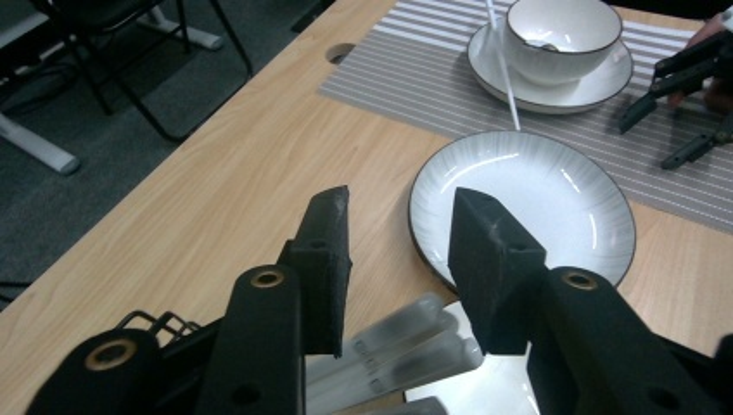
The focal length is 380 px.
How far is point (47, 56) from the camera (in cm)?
166.1
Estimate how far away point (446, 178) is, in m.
0.36
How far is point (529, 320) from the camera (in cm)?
7.8
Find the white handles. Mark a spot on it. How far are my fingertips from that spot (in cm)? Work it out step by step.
Where the fingertips would meet: pixel (398, 233), depth ≈ 11.4 cm
White handles: pixel (407, 341), depth ≈ 11.1 cm
Forward = object depth - fingertip depth = 11.1 - 11.4 = -0.3 cm
Right of the fingertips ≈ 0.2 cm
Down from the fingertips ≈ 3.2 cm
Straight-line distance = sqrt(forward^2 + right^2 + down^2) = sqrt((-0.3)^2 + 0.2^2 + 3.2^2) = 3.2 cm
